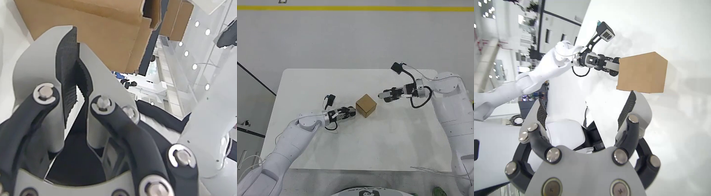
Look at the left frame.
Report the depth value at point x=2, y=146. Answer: approx. 6.8 cm
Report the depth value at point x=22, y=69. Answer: approx. 8.4 cm
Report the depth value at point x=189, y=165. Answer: approx. 8.4 cm
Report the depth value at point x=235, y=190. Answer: approx. 59.0 cm
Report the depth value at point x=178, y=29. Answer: approx. 120.3 cm
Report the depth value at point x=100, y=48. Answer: approx. 14.7 cm
